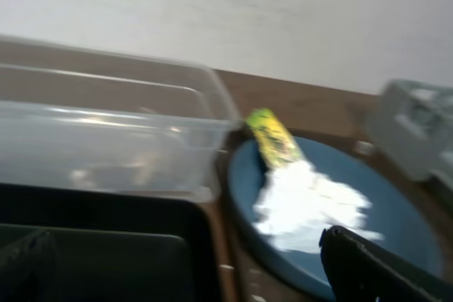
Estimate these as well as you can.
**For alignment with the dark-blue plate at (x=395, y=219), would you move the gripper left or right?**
Right

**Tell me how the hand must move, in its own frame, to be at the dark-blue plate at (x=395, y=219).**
22.1 cm to the right; 14.0 cm down; 17.0 cm forward

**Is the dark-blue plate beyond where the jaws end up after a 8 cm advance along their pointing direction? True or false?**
True

